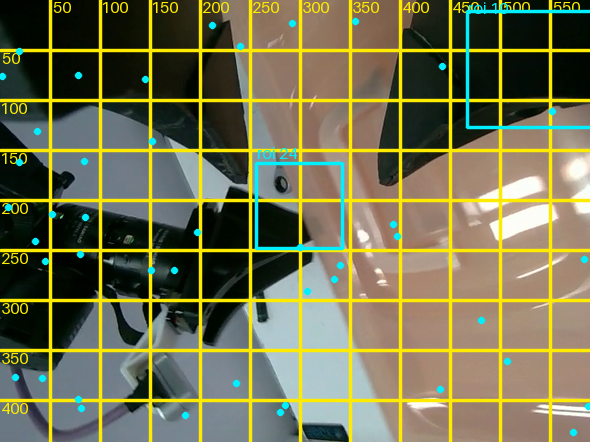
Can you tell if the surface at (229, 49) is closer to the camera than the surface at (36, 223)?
Yep

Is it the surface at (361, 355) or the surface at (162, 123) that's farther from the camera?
The surface at (361, 355)

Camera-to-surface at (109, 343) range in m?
About 0.58 metres

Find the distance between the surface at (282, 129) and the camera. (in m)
About 0.52 metres

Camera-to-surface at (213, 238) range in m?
About 0.25 metres

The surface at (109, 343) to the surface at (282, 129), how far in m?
About 0.44 metres

